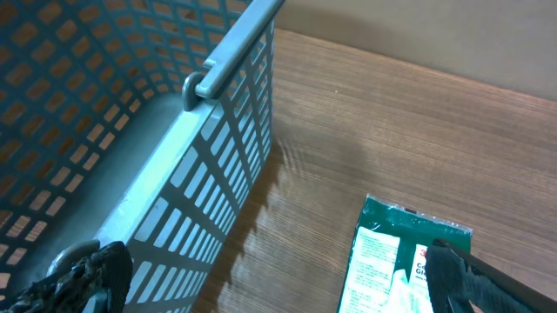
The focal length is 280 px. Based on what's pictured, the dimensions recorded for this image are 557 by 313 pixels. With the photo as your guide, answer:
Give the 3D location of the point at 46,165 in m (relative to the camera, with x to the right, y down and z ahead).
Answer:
(-0.286, 0.010, 0.342)

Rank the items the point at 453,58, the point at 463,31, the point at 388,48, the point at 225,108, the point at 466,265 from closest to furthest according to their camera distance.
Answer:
the point at 466,265
the point at 225,108
the point at 463,31
the point at 453,58
the point at 388,48

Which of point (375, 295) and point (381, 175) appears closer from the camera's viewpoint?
point (375, 295)

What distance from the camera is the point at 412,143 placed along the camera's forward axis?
42.8cm

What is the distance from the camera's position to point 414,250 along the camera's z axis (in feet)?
1.131

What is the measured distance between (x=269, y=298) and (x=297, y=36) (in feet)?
1.520

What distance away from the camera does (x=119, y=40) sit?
371mm

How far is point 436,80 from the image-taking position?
47.7 centimetres

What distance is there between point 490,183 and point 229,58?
408 mm

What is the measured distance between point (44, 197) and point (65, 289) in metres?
0.403

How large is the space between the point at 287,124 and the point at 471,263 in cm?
39.7

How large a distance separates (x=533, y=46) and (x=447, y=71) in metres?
0.113

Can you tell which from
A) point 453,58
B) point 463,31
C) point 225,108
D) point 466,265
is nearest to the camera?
point 466,265

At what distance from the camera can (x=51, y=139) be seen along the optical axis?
33.7 centimetres

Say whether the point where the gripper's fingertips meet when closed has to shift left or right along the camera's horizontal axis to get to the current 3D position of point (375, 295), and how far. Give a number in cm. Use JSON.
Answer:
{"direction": "right", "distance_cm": 11.2}

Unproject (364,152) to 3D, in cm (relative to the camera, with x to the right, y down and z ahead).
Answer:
(12.8, -0.7, 42.8)

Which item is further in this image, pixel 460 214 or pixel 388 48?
pixel 388 48

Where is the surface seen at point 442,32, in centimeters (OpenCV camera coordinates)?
(25.4, -19.5, 43.7)

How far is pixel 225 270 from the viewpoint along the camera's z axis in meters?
0.368

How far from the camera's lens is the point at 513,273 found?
13.29 inches

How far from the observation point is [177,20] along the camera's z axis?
12.84 inches

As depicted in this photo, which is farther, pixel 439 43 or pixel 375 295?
pixel 439 43

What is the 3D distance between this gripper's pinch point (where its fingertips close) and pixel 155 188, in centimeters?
6.9

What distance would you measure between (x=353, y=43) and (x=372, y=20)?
0.058 meters

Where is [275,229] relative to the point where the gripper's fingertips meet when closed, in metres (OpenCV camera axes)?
(-0.005, 0.066, 0.291)

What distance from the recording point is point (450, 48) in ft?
1.482

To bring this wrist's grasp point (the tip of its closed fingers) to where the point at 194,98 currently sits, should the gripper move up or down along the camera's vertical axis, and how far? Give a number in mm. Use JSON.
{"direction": "up", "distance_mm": 65}
